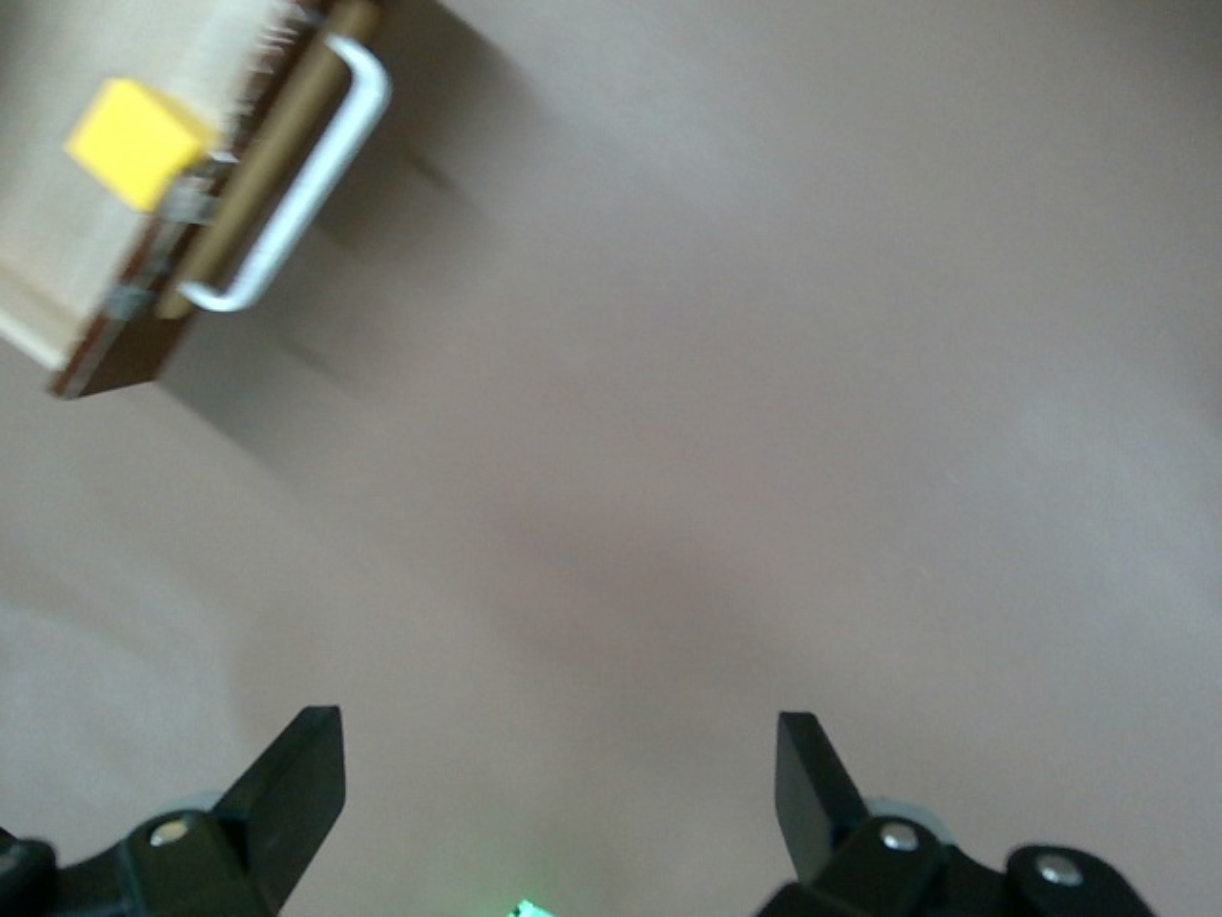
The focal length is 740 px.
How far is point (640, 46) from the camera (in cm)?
50.4
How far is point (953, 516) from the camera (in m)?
0.553
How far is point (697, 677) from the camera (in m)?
0.597
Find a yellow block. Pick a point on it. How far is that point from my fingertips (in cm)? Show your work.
Where the fingertips would meet: pixel (567, 730), depth ≈ 16.4 cm
Yellow block: pixel (138, 144), depth ≈ 38.5 cm
Forward = object depth - fingertip depth = 38.5 - 16.4 = 22.1 cm
Right of the fingertips ≈ -24.0 cm
Down from the fingertips ≈ -22.7 cm
Total distance = sqrt(forward^2 + right^2 + down^2) = sqrt(22.1^2 + (-24.0)^2 + (-22.7)^2) = 39.7 cm
